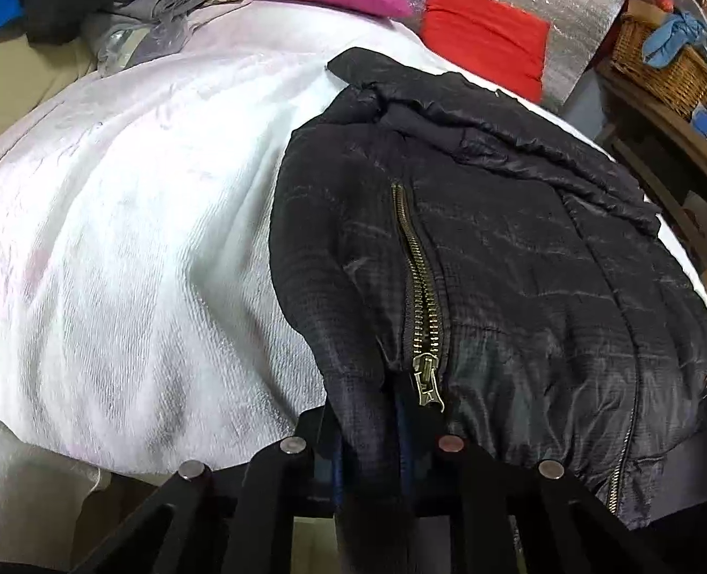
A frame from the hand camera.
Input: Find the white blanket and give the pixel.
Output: (125, 227)
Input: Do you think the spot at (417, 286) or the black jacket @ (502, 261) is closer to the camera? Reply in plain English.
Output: Between the spot at (417, 286) and the black jacket @ (502, 261), the one that comes first in depth is the spot at (417, 286).
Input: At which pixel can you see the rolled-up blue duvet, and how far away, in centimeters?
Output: I can't tell, because I don't see any rolled-up blue duvet.
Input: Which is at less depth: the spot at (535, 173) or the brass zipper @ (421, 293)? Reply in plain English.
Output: Of the two, the spot at (535, 173) and the brass zipper @ (421, 293), the one nearest the camera is the brass zipper @ (421, 293).
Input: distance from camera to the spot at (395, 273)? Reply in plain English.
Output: The camera is separated from the spot at (395, 273) by 14.8 centimetres.
